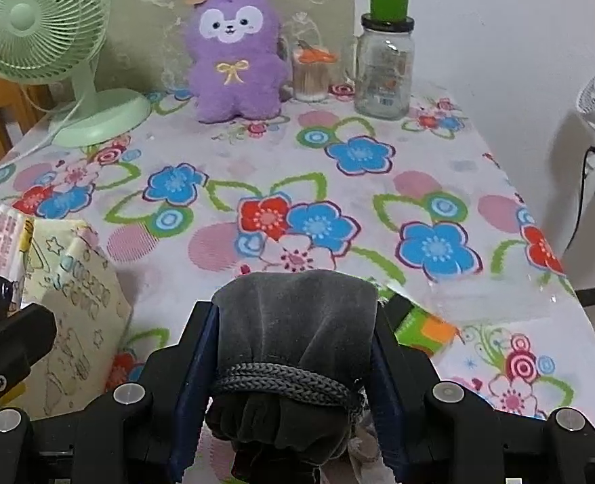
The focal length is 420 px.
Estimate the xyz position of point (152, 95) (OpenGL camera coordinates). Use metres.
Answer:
(-0.247, 0.246, -0.647)

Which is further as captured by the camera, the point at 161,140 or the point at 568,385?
the point at 161,140

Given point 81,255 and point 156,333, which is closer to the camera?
point 81,255

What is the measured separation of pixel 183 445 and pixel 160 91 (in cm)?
69.4

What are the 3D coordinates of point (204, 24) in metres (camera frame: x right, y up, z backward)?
(-0.131, 0.304, -0.521)

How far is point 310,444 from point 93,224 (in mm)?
385

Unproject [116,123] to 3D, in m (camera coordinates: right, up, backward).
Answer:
(-0.263, 0.169, -0.547)

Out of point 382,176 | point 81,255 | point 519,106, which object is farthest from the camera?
point 519,106

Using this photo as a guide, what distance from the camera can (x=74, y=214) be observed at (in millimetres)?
416

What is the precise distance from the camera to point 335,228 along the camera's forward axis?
39.1 cm

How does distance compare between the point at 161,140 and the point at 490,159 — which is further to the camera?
the point at 161,140

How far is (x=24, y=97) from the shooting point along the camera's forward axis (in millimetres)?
609

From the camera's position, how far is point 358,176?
0.455 metres

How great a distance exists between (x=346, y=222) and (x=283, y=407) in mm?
315

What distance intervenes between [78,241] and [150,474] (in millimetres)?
212

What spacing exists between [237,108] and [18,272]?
1.535ft

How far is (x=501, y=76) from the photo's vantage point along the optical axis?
2.125 feet

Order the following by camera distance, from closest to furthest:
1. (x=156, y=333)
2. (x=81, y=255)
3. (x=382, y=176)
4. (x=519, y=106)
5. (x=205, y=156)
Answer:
(x=81, y=255)
(x=156, y=333)
(x=382, y=176)
(x=205, y=156)
(x=519, y=106)

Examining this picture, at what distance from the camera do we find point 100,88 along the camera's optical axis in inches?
25.96

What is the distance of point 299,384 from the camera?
3.63 inches

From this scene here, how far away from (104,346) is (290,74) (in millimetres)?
476

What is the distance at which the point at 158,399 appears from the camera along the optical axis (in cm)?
7.6

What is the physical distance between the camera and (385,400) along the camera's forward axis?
0.275 feet
